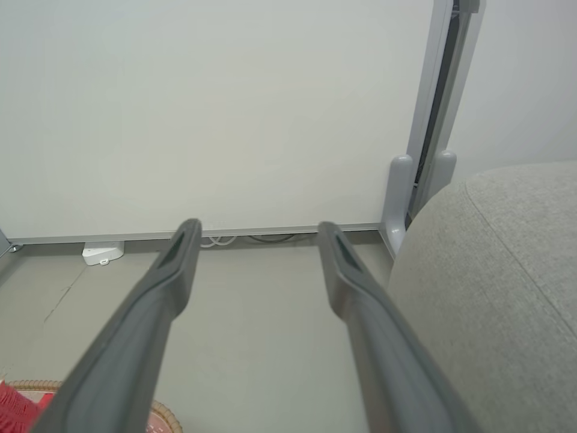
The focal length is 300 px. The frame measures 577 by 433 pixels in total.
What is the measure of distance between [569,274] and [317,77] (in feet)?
1.358

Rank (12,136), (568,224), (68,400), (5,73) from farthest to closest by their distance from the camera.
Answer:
(12,136)
(5,73)
(568,224)
(68,400)

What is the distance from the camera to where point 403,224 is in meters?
0.658

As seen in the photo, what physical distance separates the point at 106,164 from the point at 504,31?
2.393 ft

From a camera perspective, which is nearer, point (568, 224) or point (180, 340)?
point (568, 224)

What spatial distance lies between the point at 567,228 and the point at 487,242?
0.053m

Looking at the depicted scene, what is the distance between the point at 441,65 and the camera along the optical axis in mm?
489

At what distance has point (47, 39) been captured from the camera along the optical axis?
42.5 cm

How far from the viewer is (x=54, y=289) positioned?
2.083ft

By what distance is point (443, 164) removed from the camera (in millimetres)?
593

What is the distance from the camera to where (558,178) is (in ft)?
0.926

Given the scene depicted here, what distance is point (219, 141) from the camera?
0.543m

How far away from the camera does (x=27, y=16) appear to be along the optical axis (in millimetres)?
403

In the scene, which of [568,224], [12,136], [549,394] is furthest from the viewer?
[12,136]

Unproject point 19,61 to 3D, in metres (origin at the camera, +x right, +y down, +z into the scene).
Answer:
(-0.454, -0.263, 0.439)

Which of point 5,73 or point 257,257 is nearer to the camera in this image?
point 5,73

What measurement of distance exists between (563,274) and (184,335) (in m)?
0.544

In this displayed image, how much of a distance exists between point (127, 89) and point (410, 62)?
1.555 feet

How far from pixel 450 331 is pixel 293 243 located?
507 mm

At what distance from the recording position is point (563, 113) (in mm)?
543

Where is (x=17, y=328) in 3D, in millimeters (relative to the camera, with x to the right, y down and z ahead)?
(-566, 235, 551)

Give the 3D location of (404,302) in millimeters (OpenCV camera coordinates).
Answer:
(137, 102, 359)

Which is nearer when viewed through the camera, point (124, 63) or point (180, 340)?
point (124, 63)
